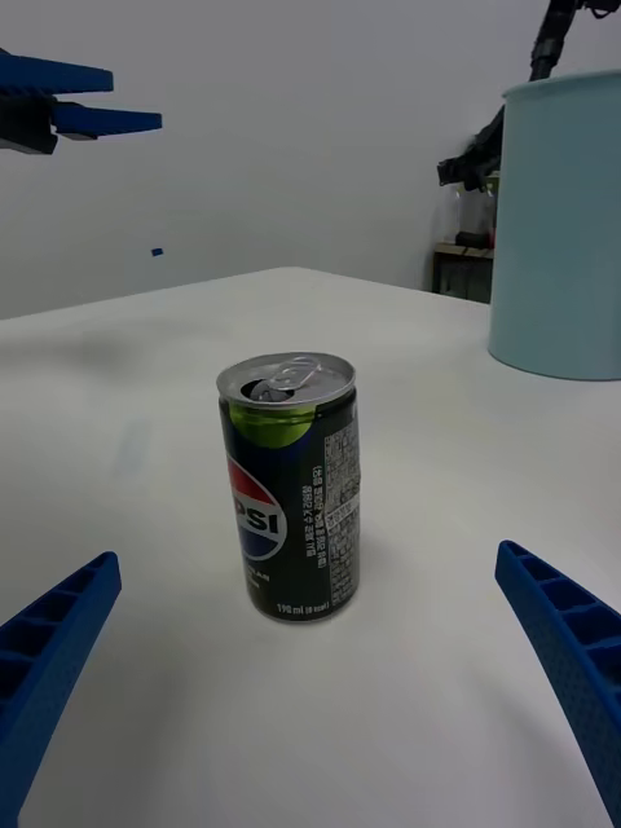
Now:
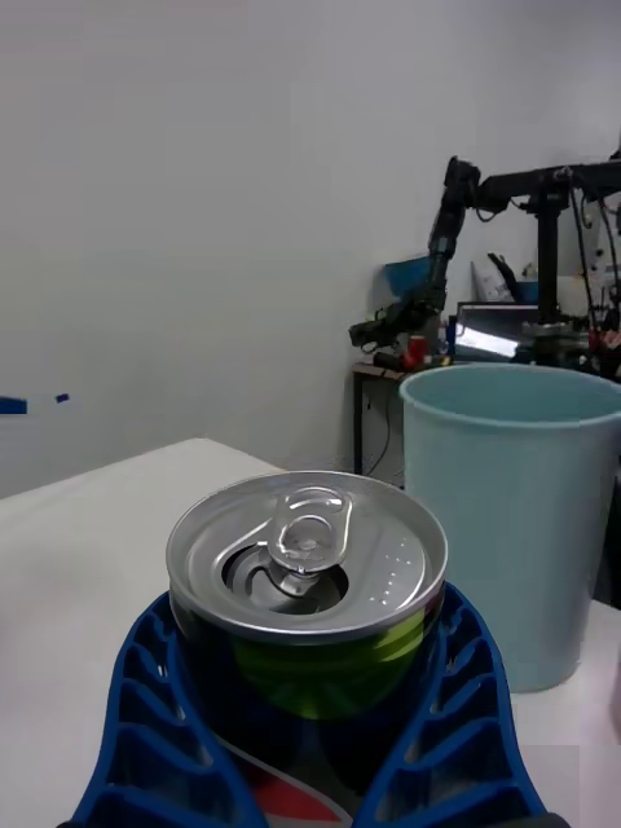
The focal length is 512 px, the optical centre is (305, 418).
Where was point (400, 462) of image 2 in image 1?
hidden
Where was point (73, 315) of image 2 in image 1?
[165, 168]
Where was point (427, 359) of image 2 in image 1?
hidden
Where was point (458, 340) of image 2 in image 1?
hidden
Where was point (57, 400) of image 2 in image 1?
[153, 253]
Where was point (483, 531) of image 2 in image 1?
[575, 200]
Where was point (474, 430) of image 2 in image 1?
[577, 83]
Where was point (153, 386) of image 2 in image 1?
[238, 247]
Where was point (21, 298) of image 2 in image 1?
[119, 147]
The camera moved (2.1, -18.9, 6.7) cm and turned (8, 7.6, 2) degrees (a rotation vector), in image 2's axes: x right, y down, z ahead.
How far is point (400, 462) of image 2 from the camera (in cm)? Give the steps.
Match in image 1: hidden, so can't triangulate
Estimated depth ≈ 231.9 cm
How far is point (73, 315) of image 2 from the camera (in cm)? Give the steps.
Match in image 1: (165, 168)
Lens distortion: small
Corrected for the turn = (165, 168) rotated by (-8, -7.6, -2) degrees = (92, 248)
Disparity in y = 248 - 315 = -67 px
Pixels from centre = 248 - 418 = -170 px
Depth = (focal length × move down - pixels from centre × move ahead) / disparity = (512 × (-18.9) - (-170) × 6.7) / (-67) = (-9676.8 - (-1139)) / (-67) = -8537.8 / (-67) = 127.4 cm
